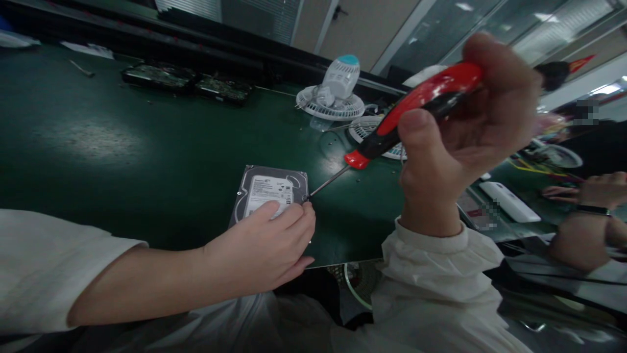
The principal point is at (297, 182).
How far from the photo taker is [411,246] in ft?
0.613

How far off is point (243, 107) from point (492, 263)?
52.2 cm

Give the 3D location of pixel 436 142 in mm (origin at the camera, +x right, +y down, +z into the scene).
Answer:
(88, -34, 98)

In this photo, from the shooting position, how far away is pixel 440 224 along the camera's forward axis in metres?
0.152

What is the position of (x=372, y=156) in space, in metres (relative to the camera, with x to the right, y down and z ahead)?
(0.068, -0.032, 0.143)

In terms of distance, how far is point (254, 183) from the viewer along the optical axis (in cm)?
22.2

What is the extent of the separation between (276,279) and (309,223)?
0.075 metres

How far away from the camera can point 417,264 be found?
181mm

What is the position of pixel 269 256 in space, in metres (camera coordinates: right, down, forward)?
(-0.025, 0.084, 0.133)

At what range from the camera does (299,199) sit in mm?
227

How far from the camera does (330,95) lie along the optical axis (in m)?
0.389

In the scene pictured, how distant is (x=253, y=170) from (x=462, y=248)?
285 millimetres

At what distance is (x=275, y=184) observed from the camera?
0.232 meters

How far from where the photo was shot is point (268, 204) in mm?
150

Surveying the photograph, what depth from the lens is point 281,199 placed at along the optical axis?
0.219 m
